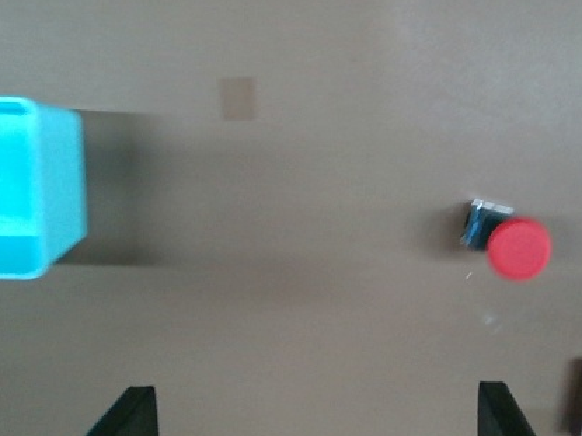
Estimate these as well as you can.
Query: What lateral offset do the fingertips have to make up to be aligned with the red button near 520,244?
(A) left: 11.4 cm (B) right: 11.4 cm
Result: B
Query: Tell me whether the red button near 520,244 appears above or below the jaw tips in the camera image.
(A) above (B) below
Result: A
